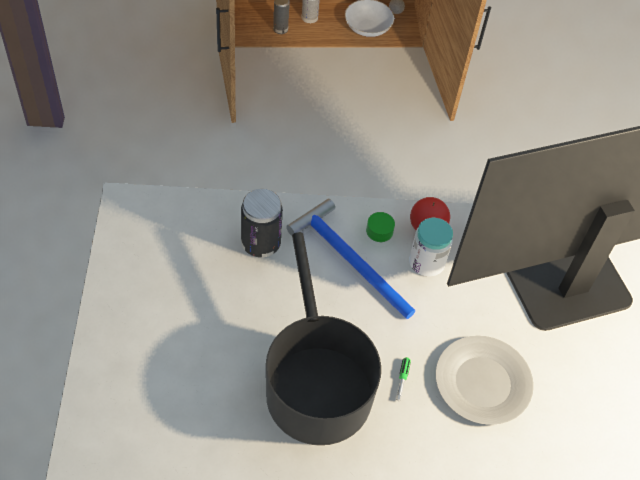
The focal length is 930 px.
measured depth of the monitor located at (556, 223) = 5.4 feet
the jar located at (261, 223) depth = 5.8 feet
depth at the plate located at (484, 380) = 5.7 feet
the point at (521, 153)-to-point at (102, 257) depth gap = 1.3 feet
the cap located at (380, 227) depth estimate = 6.2 feet
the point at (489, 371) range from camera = 5.7 feet
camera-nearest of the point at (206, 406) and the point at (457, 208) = The point at (206, 406)
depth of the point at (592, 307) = 6.0 feet
